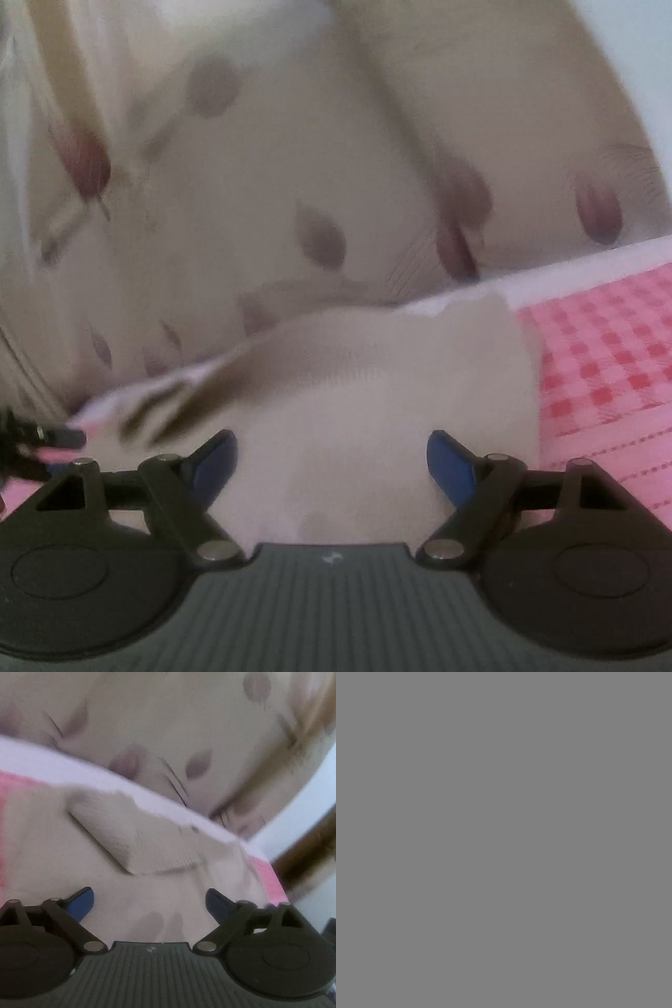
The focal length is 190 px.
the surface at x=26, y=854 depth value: 14.1 cm
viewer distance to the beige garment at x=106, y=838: 20.9 cm
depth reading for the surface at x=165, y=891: 21.9 cm
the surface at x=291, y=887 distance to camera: 121.4 cm
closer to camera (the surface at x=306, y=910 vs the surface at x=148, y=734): The surface at x=148, y=734
